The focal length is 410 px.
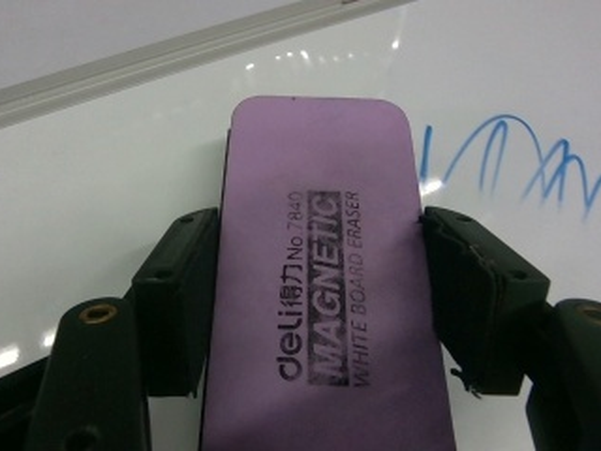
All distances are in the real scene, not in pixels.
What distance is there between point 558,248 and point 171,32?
174mm

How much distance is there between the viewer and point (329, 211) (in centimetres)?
9.2

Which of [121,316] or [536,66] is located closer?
[121,316]

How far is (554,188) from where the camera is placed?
0.144m

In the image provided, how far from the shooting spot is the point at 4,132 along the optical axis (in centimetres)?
14.0

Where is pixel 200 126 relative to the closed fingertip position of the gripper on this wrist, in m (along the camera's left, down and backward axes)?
(0.041, -0.043, -0.032)

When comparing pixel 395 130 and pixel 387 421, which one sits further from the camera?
pixel 395 130

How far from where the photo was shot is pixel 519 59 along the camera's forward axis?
0.170 meters

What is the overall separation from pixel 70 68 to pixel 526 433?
194 mm

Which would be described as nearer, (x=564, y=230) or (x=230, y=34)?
(x=564, y=230)

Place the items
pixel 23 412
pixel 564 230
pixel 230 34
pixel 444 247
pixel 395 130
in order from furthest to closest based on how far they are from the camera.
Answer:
pixel 230 34 > pixel 564 230 > pixel 395 130 > pixel 444 247 > pixel 23 412

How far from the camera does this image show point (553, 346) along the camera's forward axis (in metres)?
0.063

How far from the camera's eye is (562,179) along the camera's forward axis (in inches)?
5.73

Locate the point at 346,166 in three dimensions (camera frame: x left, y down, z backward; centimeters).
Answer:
(-1.1, -1.4, -9.8)

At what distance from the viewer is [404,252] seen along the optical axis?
89mm

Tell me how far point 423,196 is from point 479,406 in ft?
0.214

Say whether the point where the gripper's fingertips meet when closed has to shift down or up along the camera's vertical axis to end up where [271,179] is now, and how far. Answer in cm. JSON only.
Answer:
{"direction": "up", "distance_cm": 1.8}

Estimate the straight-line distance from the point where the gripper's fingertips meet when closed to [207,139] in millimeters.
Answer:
61

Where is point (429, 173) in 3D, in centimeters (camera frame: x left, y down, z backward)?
(-4.4, -1.8, -14.3)

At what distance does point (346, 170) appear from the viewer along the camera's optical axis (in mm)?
98

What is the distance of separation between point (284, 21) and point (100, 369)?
15.9 centimetres

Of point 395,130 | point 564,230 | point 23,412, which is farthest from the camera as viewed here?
point 564,230

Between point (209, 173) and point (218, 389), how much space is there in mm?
81

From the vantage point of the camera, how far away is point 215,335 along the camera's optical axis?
0.259 feet

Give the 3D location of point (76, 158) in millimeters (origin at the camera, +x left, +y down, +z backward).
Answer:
(78, -23, -137)

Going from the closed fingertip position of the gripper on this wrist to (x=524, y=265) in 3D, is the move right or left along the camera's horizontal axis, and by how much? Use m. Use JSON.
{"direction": "right", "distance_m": 0.034}

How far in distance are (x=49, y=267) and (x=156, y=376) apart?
0.233 ft
